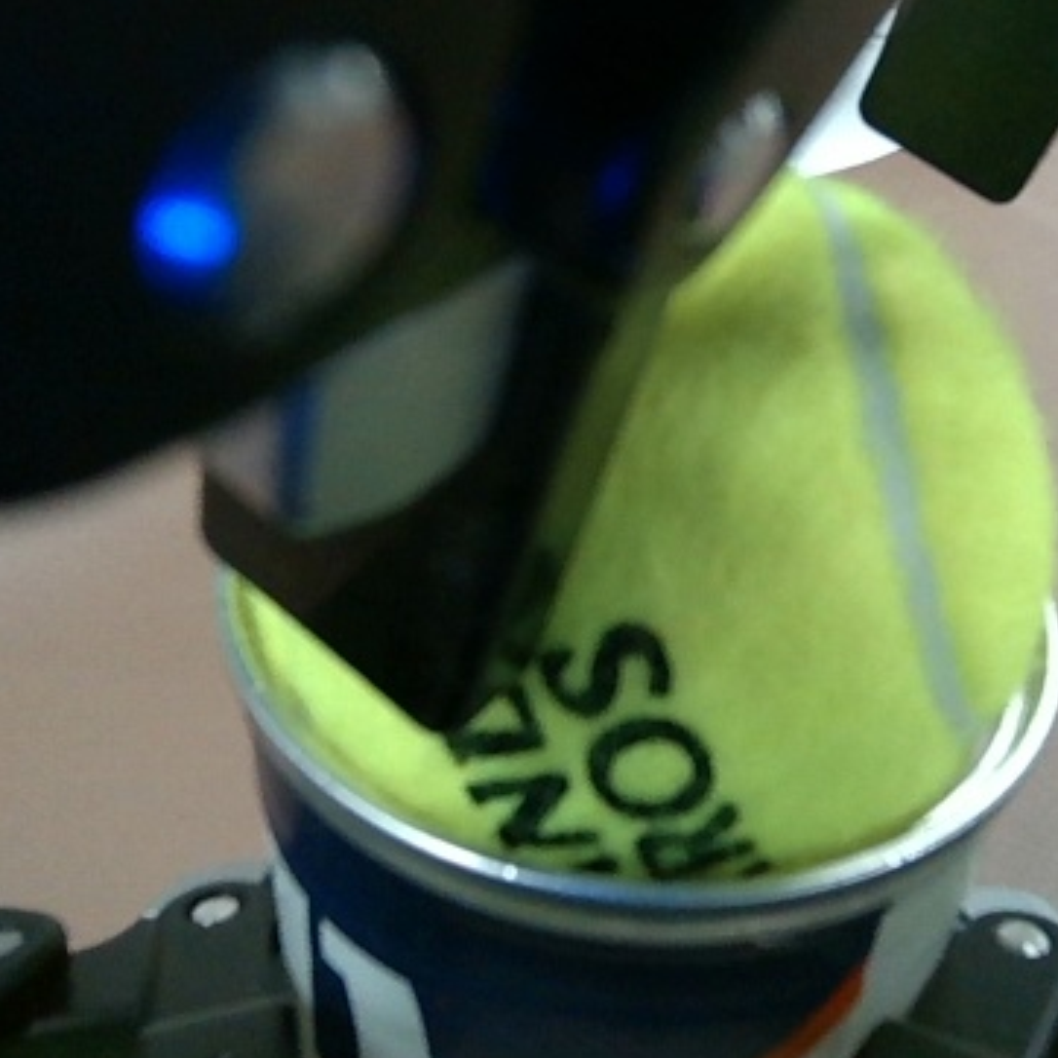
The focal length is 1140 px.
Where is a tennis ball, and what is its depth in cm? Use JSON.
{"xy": [796, 629], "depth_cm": 8.6}
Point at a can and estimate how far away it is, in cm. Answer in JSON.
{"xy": [472, 986], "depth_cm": 8.8}
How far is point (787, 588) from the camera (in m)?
0.087
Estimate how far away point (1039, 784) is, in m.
0.340
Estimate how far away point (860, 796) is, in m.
0.086
